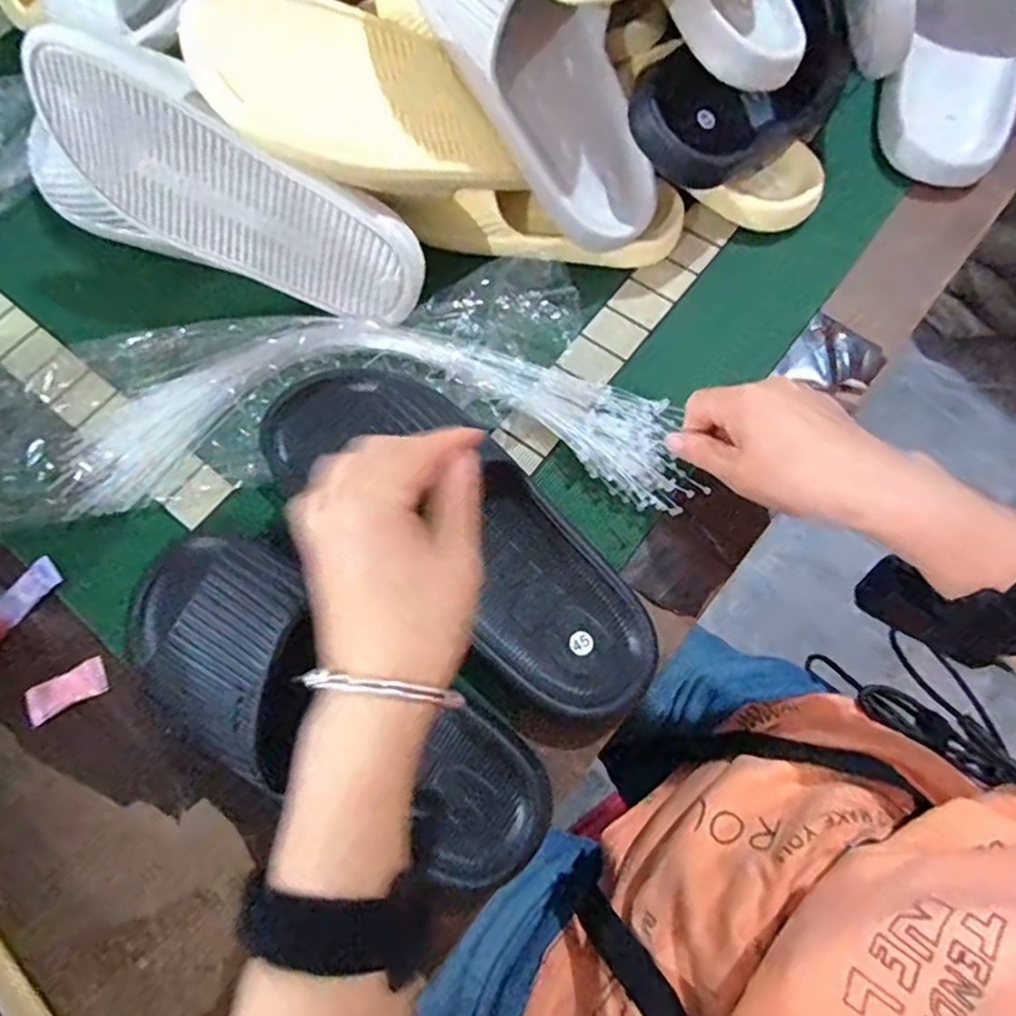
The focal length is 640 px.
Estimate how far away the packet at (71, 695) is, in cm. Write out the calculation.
Edge pixels: (26, 711), (106, 671)
Real size ~ 5.4 cm
Apparent size = sqrt((106 - 26)**2 + (711 - 671)**2) = 89 px
Distance = focal length * real size / apparent size = 640 * 5.4 / 89 = 38.8 cm
